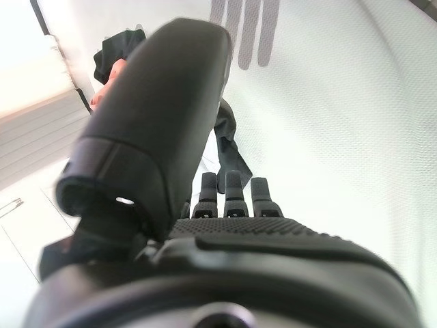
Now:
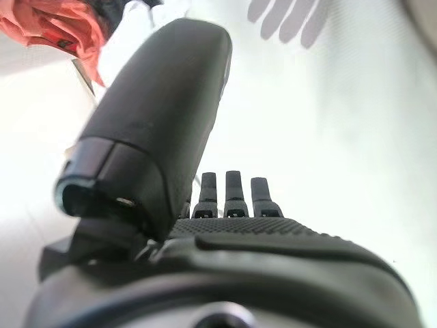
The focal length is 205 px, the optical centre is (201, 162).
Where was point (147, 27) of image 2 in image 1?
hidden
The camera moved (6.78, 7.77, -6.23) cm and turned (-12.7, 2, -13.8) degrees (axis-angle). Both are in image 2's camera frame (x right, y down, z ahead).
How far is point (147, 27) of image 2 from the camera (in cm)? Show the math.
In image 1: hidden, so can't triangulate
Depth by eye ≈ 34.5 cm
